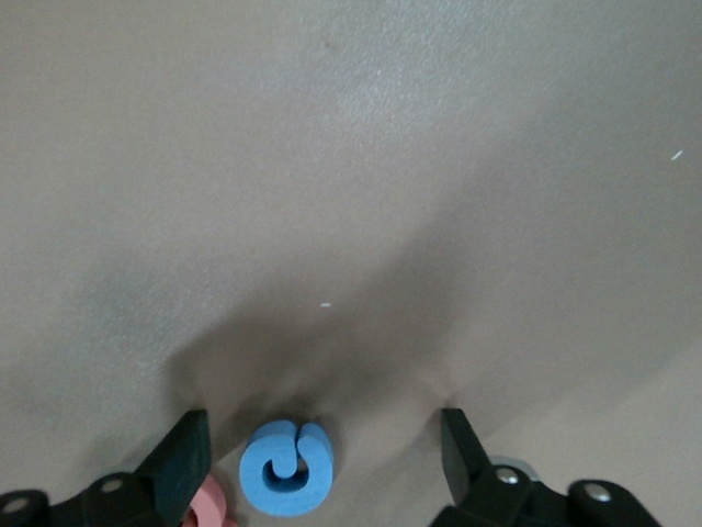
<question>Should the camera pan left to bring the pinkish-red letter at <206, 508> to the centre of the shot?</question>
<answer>Yes</answer>
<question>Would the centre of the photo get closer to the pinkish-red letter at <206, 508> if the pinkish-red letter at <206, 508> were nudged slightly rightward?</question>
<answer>Yes</answer>
